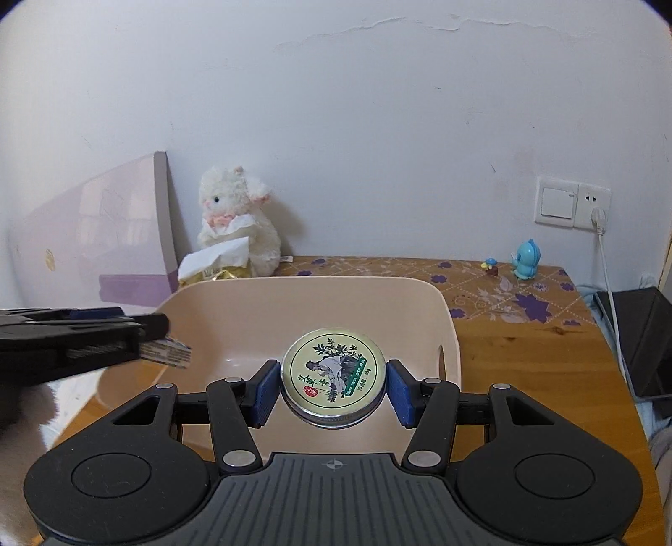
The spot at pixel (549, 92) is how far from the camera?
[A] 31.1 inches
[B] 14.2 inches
B
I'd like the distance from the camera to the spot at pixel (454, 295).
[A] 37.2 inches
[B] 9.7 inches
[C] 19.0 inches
C
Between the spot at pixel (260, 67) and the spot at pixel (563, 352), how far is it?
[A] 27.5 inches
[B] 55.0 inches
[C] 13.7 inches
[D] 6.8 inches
A
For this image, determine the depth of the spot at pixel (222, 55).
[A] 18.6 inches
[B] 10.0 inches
A
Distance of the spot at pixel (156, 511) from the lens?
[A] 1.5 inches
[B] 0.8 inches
A
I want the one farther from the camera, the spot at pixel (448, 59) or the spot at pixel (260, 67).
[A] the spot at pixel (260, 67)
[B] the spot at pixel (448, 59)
A
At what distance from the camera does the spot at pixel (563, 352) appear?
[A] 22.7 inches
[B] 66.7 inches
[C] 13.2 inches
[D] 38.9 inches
C
